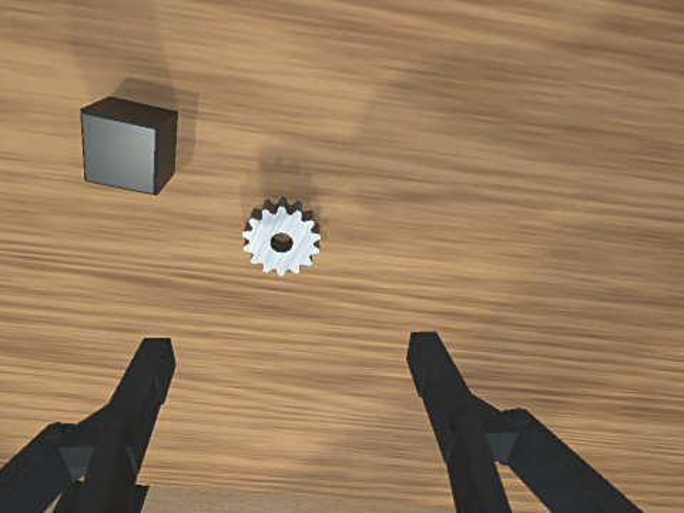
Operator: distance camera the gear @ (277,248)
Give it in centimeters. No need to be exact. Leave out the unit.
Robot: 22
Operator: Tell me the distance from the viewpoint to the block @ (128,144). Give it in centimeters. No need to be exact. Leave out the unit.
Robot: 16
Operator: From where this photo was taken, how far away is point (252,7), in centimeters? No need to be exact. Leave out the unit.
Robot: 17
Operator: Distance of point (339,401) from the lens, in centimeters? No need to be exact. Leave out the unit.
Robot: 30
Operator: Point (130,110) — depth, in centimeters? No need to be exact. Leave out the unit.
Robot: 17
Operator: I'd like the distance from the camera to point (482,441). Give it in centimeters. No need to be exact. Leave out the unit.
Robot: 11
